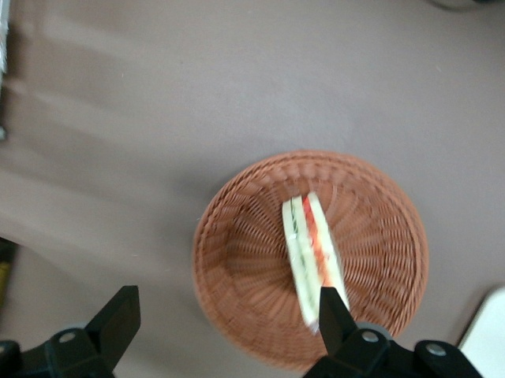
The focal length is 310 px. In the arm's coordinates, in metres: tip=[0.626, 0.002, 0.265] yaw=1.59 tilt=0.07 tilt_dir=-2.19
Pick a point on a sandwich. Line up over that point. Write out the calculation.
Sandwich: at (310, 260)
Going straight down, the gripper lands at: (255, 208)
Error right in the picture ~ 0.065 m
Error up in the picture ~ -0.046 m
Picture right, in the arm's axes = (cos(yaw), sin(yaw)) = (cos(1.59), sin(1.59)) = (-0.019, 1.000)
Picture up, in the arm's axes = (-sin(yaw), cos(yaw)) = (-1.000, -0.019)
Move = error right * picture right + error up * picture up = 0.065 * (-0.019, 1.000) + (-0.046) * (-1.000, -0.019) = (0.045, 0.066) m
Goal = tip + move = (0.626, 0.002) + (0.045, 0.066) = (0.671, 0.068) m
Length of the move = sqrt(0.045**2 + 0.066**2) = 0.080 m
Lined up already (within 0.02 m)? 0.080 >= 0.02, so no
